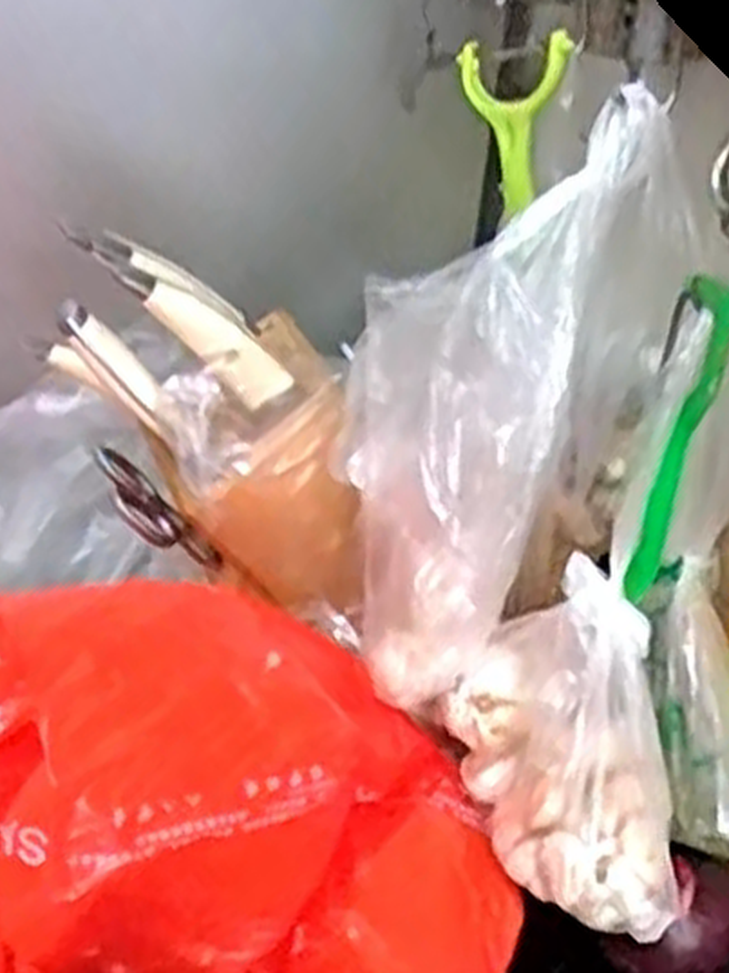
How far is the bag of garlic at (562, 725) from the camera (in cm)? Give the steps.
Edge pixels: (574, 553), (621, 934)
Actual size ≈ 17.3 cm
Size in the image = √((621 − 574)² + (934 − 553)²) = 384 px
Focal length ≈ 1250 px
Distance = focal length × actual size ÷ size in the image = 1250 × 17.3 ÷ 384 = 56.3 cm
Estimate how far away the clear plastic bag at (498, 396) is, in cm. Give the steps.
Edge pixels: (618, 89), (408, 706)
Actual size ≈ 30.1 cm
Size in the image = √((618 − 408)² + (706 − 89)²) = 652 px
Distance = focal length × actual size ÷ size in the image = 1250 × 30.1 ÷ 652 = 57.7 cm
